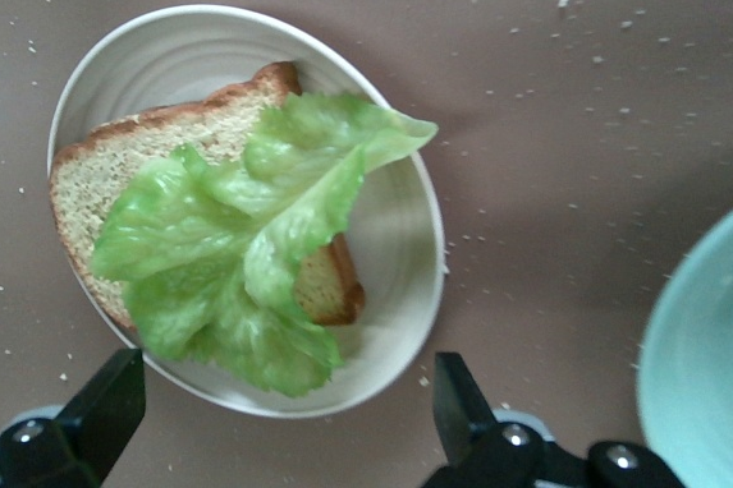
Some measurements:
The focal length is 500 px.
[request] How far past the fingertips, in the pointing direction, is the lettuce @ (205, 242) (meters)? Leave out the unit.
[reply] 0.027
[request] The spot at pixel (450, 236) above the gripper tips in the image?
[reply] yes
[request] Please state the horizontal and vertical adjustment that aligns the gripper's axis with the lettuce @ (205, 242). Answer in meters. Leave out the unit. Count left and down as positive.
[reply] (0.035, -0.035)
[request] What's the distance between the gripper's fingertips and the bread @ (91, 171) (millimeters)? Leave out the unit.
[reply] 136
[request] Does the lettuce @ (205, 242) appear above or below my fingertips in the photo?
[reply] above
